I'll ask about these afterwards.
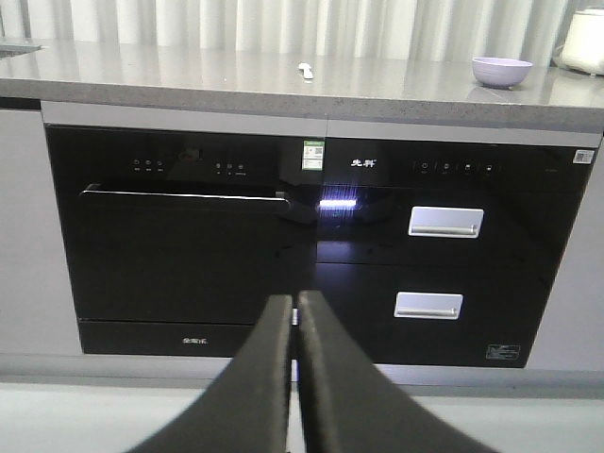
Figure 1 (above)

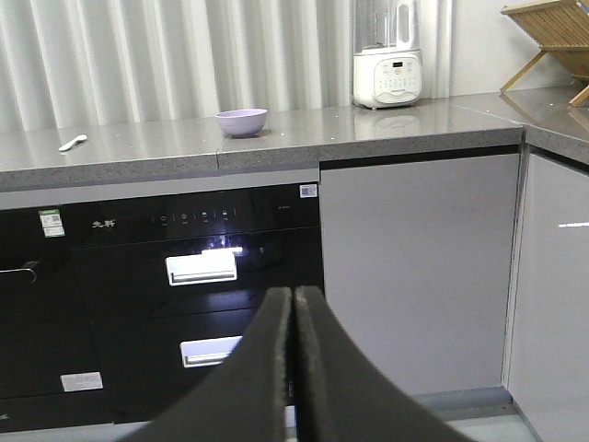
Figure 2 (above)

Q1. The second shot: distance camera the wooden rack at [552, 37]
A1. 1412 millimetres

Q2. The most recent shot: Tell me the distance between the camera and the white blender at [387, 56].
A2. 1388 millimetres

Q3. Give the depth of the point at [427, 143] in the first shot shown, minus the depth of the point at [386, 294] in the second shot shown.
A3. -164 millimetres

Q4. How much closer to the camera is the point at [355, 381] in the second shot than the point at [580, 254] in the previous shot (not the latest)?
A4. 1048 millimetres

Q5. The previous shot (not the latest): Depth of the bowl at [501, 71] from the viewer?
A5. 1061 millimetres

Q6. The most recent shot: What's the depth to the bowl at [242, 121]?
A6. 1128 millimetres

